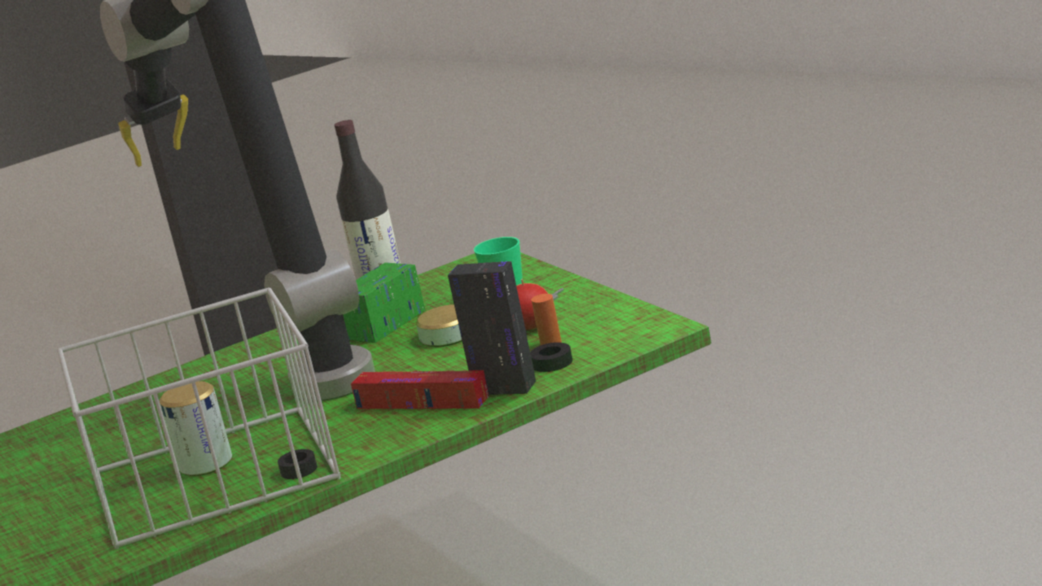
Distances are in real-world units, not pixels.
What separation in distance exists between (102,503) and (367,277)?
691mm

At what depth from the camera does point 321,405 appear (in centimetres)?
236.0

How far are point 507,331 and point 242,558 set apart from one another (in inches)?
51.89

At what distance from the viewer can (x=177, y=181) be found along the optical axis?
14.297 ft

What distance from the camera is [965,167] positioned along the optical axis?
4.93 m

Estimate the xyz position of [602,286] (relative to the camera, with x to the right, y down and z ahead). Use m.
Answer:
(0.126, -0.011, 2.861)

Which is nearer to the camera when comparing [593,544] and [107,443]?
[107,443]

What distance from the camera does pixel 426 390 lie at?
99.95 inches

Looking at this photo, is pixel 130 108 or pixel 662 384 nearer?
pixel 130 108

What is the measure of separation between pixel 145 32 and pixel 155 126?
1.58 metres

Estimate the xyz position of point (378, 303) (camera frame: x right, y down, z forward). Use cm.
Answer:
(-21.6, 1.7, 281.9)

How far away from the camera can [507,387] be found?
2.54m

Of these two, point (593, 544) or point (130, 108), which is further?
point (593, 544)

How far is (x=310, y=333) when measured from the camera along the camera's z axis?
8.645 feet

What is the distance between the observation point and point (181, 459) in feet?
8.15

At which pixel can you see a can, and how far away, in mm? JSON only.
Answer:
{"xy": [192, 429], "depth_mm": 2460}

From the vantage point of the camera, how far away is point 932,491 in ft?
10.98

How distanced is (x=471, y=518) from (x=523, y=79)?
333.8 cm
